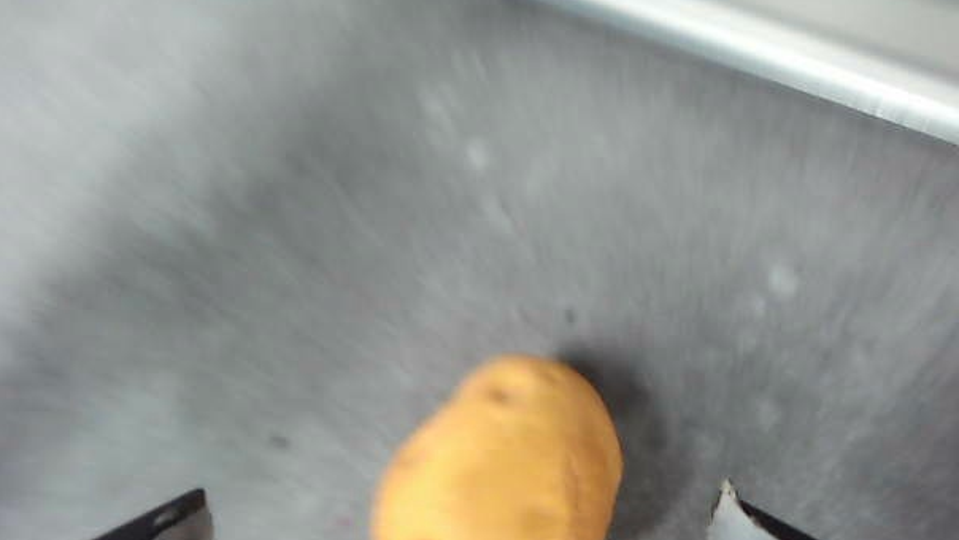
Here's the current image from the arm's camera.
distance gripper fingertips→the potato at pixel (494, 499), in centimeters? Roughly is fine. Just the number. 6
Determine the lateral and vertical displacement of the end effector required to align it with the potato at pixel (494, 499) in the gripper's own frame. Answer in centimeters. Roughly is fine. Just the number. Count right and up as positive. [1, -3]
